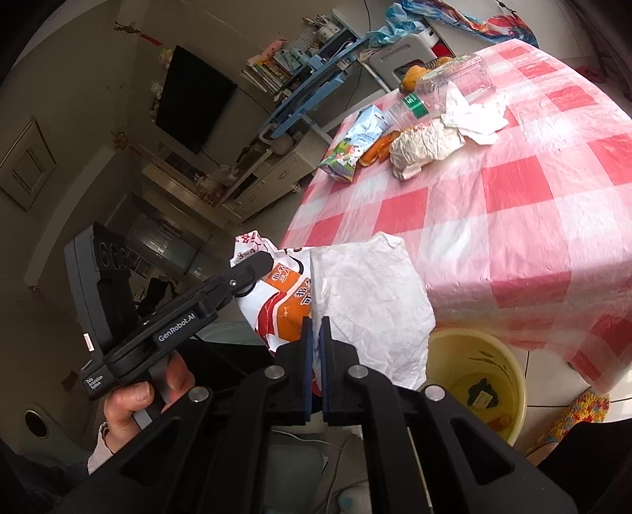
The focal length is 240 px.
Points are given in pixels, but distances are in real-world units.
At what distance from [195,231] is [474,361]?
15.739 feet

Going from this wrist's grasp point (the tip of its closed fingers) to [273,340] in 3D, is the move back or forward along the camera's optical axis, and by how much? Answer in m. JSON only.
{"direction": "forward", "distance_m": 0.036}

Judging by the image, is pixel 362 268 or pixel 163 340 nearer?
pixel 163 340

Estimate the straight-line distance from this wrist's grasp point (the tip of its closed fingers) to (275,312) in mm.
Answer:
49

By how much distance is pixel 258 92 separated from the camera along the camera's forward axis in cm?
149.7

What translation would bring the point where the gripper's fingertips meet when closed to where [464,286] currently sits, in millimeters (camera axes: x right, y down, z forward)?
(93, -23, 4)

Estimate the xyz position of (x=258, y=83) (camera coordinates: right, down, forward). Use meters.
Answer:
(-0.383, -1.203, 1.245)

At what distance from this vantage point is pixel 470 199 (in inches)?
6.18

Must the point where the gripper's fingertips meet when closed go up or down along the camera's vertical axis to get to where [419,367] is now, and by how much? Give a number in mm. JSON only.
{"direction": "down", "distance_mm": 24}

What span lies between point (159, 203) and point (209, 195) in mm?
2172

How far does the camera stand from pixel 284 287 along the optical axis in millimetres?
177

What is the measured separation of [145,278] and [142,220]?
121.5 cm

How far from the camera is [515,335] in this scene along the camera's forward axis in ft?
0.68

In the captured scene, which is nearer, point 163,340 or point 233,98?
point 163,340

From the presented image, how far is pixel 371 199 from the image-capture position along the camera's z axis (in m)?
0.26

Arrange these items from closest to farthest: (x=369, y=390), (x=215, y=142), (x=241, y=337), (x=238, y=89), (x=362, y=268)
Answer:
(x=369, y=390) < (x=362, y=268) < (x=241, y=337) < (x=238, y=89) < (x=215, y=142)

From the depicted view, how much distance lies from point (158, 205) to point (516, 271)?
501.6 cm

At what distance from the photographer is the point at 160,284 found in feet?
7.96

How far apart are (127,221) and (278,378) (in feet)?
17.74

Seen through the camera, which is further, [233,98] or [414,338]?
[233,98]

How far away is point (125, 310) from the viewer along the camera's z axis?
13.4 centimetres

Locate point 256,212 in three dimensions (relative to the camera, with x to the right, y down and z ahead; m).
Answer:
(-0.622, -0.555, 2.437)

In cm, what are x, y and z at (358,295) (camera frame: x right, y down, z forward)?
(2.4, 1.6, 13.4)

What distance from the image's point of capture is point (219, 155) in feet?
7.67

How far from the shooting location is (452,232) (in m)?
0.16

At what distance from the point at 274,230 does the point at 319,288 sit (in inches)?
69.33

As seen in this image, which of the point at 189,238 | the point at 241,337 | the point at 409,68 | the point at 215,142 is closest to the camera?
the point at 241,337
